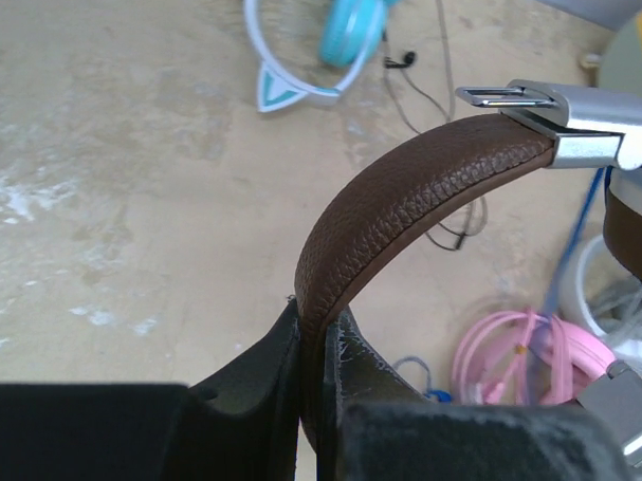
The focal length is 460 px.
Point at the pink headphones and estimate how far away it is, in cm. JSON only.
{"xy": [575, 354], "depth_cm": 53.7}
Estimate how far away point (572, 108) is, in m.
0.10
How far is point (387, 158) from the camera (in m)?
0.12
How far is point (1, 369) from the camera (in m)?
0.36
